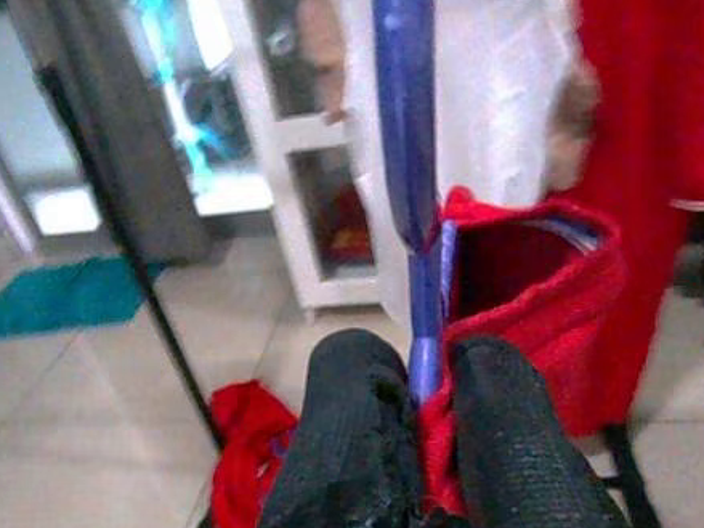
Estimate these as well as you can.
Tell me if point x=384, y=504 is farther away than point x=616, y=451. Answer yes or no.

no

Please estimate how far point x=222, y=20 lies from point x=616, y=451.

90.9 cm

distance from camera to point x=374, y=424?

6.9 cm

